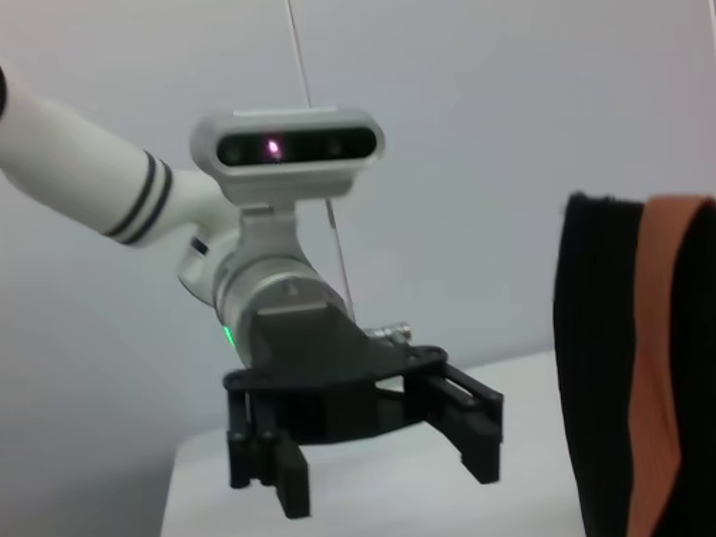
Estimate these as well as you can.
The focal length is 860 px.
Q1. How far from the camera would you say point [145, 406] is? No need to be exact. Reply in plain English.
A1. That's 0.83 metres.

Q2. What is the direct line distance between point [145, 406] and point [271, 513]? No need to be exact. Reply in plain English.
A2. It's about 0.29 metres.

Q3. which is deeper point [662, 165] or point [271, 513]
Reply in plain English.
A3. Point [662, 165].

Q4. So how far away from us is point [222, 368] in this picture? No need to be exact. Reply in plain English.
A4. Depth: 0.83 metres.

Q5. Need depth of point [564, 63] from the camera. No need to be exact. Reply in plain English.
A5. That's 0.84 metres.

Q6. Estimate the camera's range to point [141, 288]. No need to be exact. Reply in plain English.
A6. Somewhere near 0.81 metres.

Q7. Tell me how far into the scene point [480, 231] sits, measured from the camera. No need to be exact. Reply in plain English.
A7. Roughly 0.85 metres.

